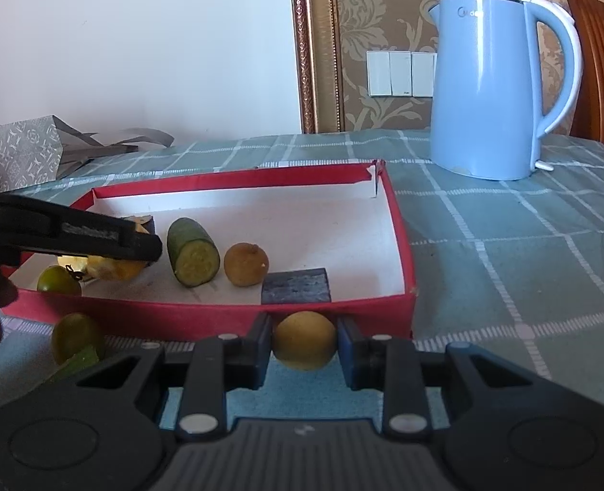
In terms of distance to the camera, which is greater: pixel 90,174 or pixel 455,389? pixel 90,174
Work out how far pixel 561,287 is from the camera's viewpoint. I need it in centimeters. 20.8
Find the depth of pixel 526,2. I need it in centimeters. 28.6
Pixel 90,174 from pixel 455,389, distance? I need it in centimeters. 62.9
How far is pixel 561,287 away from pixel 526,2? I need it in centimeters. 33.5
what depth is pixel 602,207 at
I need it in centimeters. 30.6
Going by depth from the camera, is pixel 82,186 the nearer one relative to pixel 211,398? no
